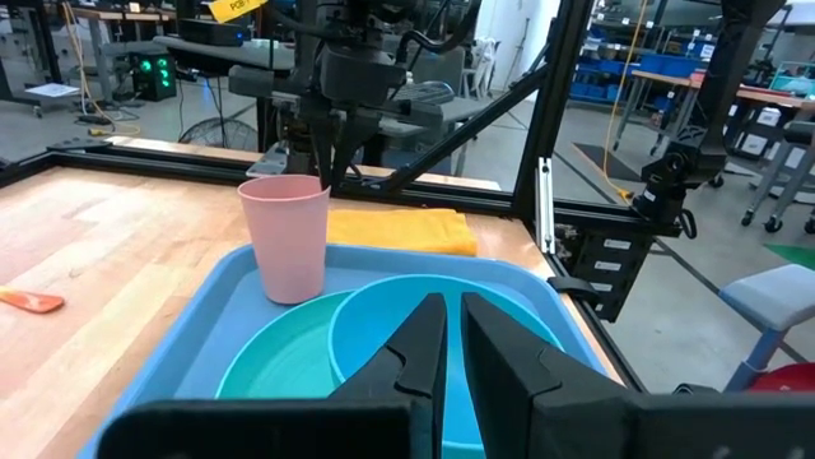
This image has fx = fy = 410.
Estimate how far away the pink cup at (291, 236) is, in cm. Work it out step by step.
Real size ≈ 6.6 cm
Edges: (254, 247), (327, 227)
Size in pixels = sqrt((327 - 254)^2 + (247 - 227)^2) = 76 px
Distance from the camera = focal length * real size / size in pixels = 410 * 6.6 / 76 = 35.6 cm
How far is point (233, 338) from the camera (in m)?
0.347
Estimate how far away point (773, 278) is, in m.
0.677
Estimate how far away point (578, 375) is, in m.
0.063
